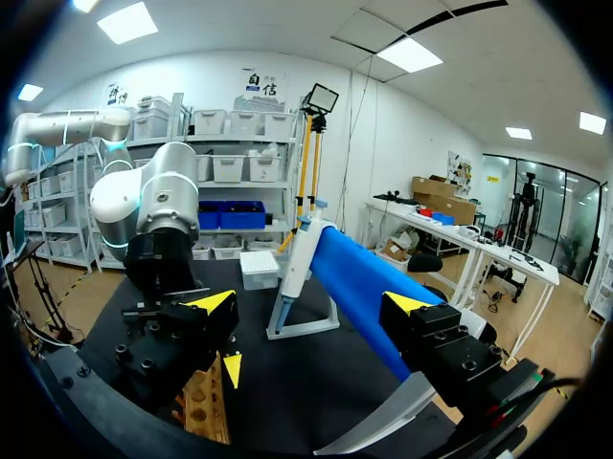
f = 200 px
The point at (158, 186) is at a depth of 0.7 feet.
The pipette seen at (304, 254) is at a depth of 0.9 feet.
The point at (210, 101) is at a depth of 5.9 feet.
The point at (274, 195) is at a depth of 7.7 feet.
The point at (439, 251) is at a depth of 8.5 feet.
